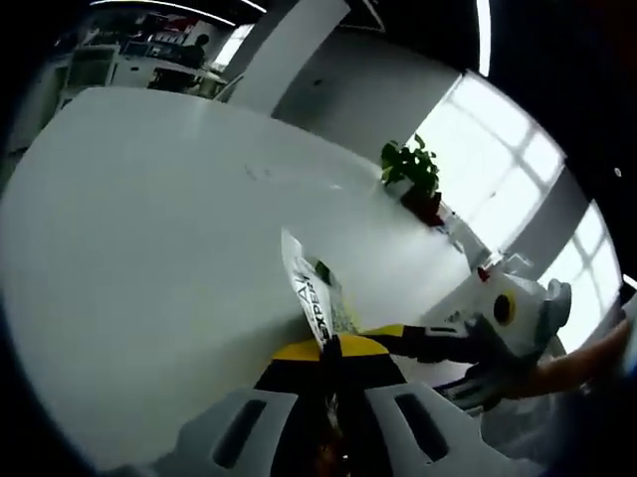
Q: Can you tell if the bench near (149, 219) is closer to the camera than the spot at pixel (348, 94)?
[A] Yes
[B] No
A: A
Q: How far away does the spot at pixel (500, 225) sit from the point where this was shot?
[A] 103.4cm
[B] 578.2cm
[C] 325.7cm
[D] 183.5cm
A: D
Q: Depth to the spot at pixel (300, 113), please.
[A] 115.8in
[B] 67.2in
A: A
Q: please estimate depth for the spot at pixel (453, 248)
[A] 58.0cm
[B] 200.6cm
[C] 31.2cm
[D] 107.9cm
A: D
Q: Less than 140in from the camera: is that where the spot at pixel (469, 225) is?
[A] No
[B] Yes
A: B
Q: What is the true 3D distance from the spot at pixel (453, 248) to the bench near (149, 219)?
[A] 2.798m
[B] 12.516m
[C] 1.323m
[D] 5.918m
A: C
